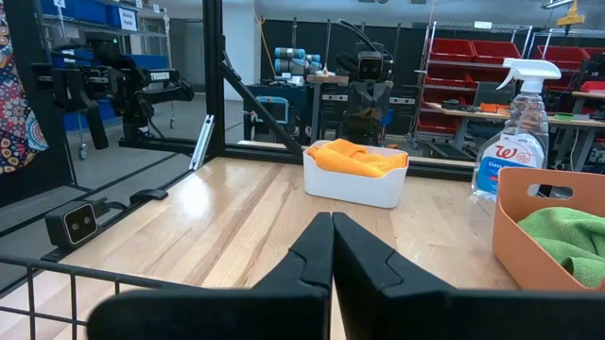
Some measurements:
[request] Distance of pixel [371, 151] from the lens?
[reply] 66 centimetres.
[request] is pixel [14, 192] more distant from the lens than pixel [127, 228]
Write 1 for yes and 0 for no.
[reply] 1
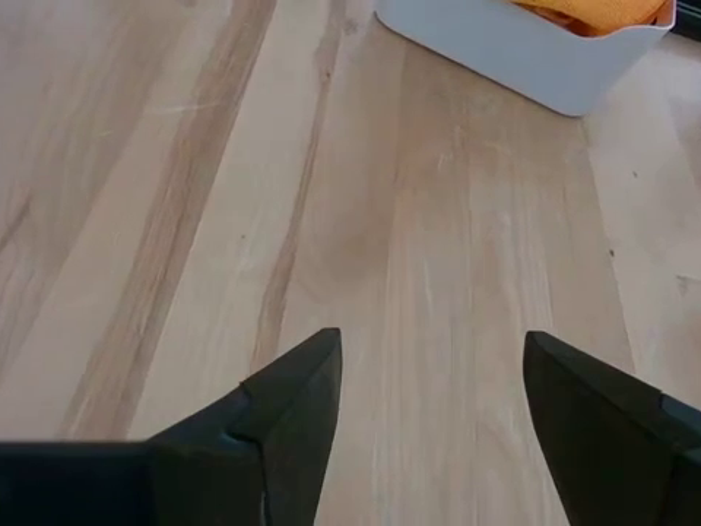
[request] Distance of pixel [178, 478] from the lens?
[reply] 4 centimetres.
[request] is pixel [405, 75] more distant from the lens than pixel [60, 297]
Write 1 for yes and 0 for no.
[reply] 1
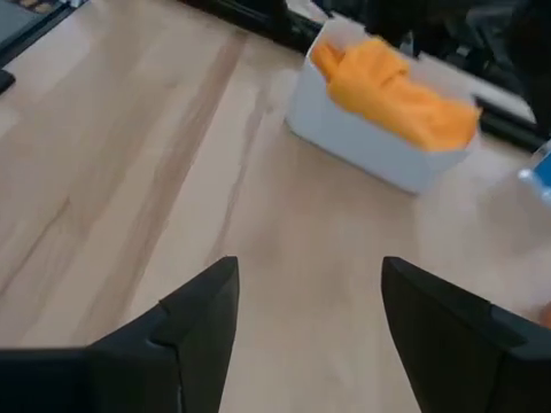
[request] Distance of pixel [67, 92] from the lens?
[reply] 33 centimetres.
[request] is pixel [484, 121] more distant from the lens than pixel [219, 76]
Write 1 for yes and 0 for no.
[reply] 1
